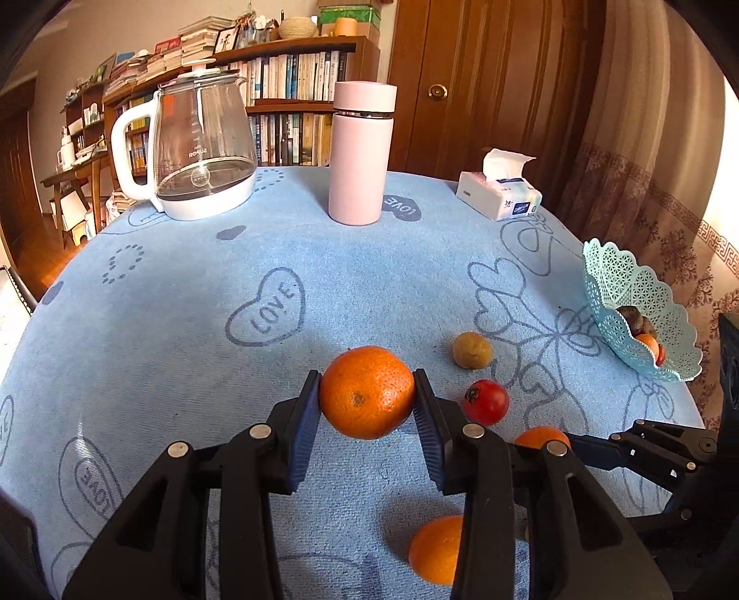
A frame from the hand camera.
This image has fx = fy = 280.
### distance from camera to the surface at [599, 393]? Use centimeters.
17.4 centimeters.

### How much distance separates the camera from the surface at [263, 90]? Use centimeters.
82.4 centimeters.

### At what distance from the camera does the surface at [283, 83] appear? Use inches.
31.4 inches.

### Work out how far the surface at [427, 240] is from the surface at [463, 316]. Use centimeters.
11.3 centimeters.

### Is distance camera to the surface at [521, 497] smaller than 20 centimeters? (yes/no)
Yes.

